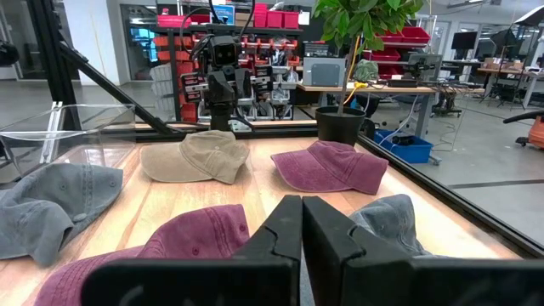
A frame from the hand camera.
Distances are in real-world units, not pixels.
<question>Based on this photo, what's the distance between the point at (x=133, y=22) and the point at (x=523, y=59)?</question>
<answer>I'd say 248.7 in.</answer>
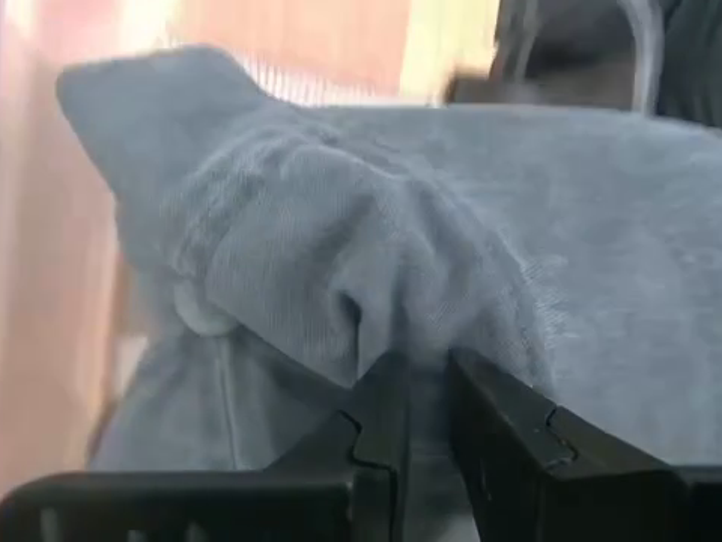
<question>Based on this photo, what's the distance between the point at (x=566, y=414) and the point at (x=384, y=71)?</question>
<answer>I'd say 7.3 in.</answer>
